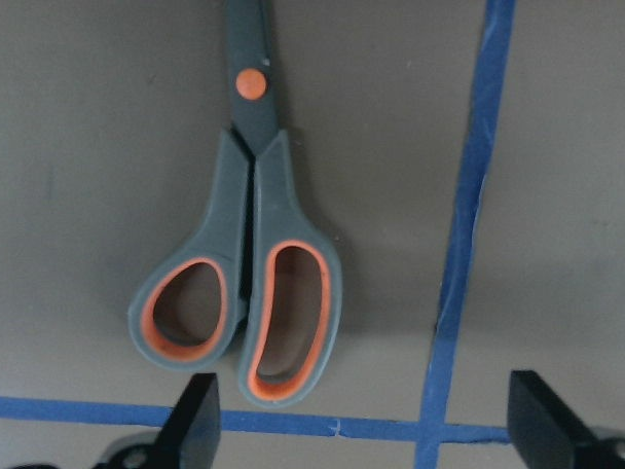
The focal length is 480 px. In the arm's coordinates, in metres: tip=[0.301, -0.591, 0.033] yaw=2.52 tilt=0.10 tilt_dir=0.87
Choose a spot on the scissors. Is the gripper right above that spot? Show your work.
Scissors: at (255, 221)
Where the gripper would land: (355, 377)
Error right in the image: about -0.036 m
Error up in the image: about 0.064 m
Image right, in the arm's axes = (cos(yaw), sin(yaw)) = (cos(2.52), sin(2.52)) = (-0.813, 0.582)
Image up, in the arm's axes = (-sin(yaw), cos(yaw)) = (-0.582, -0.813)
Move = error right * image right + error up * image up = -0.036 * (-0.813, 0.582) + 0.064 * (-0.582, -0.813) = (-0.008, -0.073) m
Target = tip + move = (0.301, -0.591) + (-0.008, -0.073) = (0.293, -0.664) m
Length of the move = sqrt((-0.008)^2 + (-0.073)^2) = 0.073 m
Lined up (within 0.02 m)? 0.073 >= 0.02, so no
